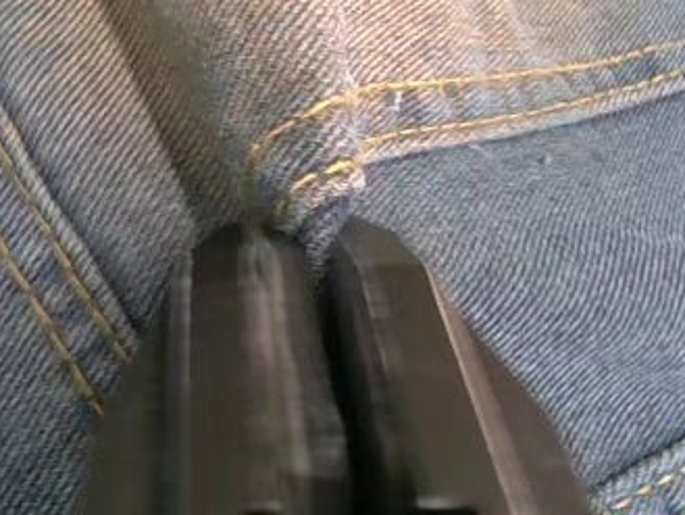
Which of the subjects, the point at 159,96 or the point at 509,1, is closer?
the point at 159,96

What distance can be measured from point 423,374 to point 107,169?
4.6cm

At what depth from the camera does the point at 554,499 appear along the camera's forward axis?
63mm

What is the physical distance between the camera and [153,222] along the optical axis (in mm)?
92

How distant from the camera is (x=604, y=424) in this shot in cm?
10.9

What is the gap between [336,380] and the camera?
71 millimetres

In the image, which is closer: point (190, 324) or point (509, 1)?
point (190, 324)

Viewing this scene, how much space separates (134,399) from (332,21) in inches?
2.03

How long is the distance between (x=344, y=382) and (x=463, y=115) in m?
0.06

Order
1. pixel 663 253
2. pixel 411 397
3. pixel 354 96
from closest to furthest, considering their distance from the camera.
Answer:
pixel 411 397
pixel 354 96
pixel 663 253

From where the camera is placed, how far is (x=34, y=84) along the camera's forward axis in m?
0.09

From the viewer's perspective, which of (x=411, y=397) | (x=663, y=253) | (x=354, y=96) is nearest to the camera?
(x=411, y=397)

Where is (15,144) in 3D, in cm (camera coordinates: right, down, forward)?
(-3.7, -1.3, 8.8)

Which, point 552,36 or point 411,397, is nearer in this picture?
point 411,397

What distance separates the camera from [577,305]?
0.11m

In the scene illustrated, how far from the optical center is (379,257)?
0.257ft

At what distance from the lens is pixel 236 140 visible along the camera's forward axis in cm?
9.0

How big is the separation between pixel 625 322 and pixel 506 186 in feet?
0.08

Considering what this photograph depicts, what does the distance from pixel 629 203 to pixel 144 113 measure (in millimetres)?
72

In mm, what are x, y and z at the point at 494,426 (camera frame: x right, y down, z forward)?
(11, 13, 66)

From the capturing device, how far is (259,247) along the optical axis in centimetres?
7.9

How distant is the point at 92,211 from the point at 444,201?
4.5cm

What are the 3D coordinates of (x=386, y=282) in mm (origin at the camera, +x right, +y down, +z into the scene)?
(4, 2, 75)
